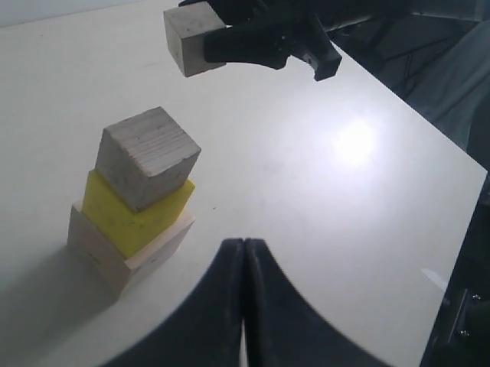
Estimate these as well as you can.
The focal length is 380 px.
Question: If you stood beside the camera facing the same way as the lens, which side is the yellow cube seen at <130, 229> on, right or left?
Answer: left

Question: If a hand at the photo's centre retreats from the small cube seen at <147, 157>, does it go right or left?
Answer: right

